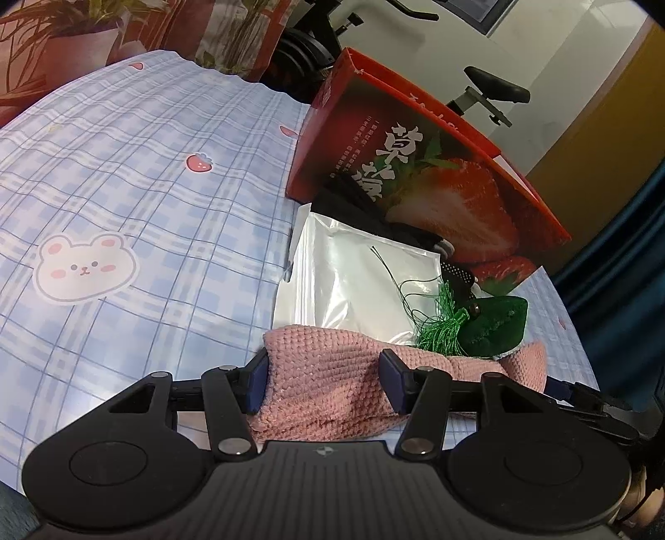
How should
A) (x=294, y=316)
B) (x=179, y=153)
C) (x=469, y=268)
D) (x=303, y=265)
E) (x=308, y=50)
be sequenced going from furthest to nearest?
1. (x=308, y=50)
2. (x=469, y=268)
3. (x=179, y=153)
4. (x=303, y=265)
5. (x=294, y=316)

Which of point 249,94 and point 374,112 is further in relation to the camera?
point 249,94

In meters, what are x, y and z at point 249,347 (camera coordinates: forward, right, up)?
(0.167, -0.043, -0.036)

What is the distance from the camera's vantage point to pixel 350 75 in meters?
0.192

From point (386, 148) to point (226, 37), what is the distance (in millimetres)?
674

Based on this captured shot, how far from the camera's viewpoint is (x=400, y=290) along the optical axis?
23.8cm

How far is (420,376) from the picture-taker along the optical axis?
0.100 m

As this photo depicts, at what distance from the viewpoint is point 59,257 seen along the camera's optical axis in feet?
0.436

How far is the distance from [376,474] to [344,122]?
22.8cm

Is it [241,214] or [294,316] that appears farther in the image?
[241,214]

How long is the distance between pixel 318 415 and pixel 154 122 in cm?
30.3

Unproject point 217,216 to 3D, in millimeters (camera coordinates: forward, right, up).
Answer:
(216, -81, 48)

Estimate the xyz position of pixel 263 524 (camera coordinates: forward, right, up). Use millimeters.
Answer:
(39, -10, -40)

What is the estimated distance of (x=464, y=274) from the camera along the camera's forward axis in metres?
0.287

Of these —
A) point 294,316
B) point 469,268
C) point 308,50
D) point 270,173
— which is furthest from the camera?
point 308,50

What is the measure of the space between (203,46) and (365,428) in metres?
0.786

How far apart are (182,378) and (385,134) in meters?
0.217

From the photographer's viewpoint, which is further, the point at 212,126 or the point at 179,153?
the point at 212,126

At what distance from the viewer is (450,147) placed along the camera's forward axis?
22.3 centimetres

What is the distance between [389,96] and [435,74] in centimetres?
119.5

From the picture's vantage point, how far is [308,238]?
0.732 ft

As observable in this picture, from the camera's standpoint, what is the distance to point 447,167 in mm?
237

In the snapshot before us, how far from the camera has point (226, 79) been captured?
0.408m
